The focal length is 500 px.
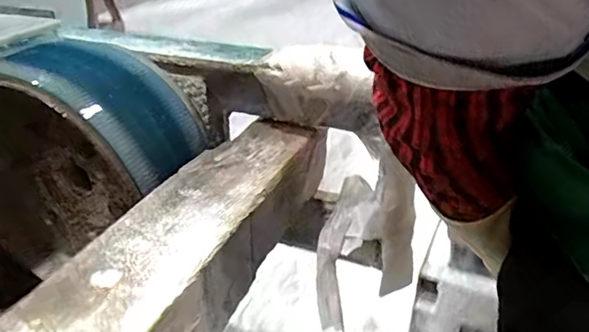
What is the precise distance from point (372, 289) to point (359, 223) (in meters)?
0.54

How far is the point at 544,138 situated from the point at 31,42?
0.51 meters

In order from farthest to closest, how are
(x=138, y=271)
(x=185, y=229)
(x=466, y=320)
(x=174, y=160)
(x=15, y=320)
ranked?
(x=466, y=320) → (x=174, y=160) → (x=185, y=229) → (x=138, y=271) → (x=15, y=320)

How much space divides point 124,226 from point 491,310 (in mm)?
818

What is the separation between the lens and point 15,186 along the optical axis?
1.863ft

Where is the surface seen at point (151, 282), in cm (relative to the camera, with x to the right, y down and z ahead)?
(-10.2, 8.3, 35.1)

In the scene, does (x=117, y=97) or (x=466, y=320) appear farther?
(x=466, y=320)

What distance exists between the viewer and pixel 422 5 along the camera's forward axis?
21.3 centimetres

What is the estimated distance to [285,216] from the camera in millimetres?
527

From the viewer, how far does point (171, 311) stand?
0.33 meters

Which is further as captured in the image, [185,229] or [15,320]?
[185,229]

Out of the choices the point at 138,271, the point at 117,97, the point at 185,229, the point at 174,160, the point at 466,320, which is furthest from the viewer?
the point at 466,320

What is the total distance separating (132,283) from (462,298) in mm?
816

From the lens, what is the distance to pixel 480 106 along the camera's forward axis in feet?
0.90

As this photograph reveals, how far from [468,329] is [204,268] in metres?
0.81

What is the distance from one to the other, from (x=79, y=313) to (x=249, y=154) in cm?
23.9

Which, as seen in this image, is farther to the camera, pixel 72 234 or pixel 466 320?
pixel 466 320

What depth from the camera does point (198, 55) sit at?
1.878ft

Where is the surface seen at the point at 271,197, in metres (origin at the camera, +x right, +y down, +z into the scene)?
(-0.022, 0.030, 0.472)

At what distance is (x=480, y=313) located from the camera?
99.8cm

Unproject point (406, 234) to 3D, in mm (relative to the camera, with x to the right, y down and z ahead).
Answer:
(127, 78, 562)

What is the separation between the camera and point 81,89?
0.46 meters

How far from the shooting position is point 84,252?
0.38 meters
